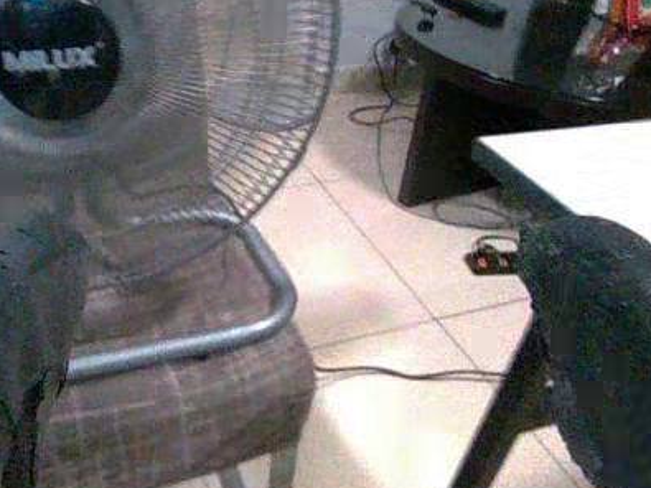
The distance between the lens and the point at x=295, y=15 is 0.479 m.
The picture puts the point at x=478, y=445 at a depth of 0.550 m.
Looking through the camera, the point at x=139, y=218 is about 0.549 m away.
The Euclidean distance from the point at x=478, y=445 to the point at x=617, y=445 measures 0.494 m.
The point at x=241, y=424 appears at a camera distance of 0.621 m.
